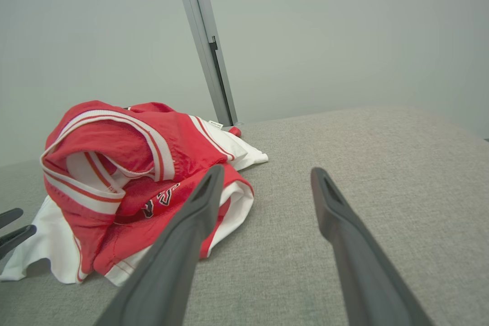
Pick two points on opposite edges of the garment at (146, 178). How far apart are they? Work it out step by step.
Physical size ≈ 17.4 cm
Edges: (109, 279), (172, 110)
Apparent size = √((172 - 109)² + (279 - 110)²) = 180 px
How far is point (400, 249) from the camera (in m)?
0.17
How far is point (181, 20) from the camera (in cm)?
55.8
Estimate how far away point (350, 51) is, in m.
0.60
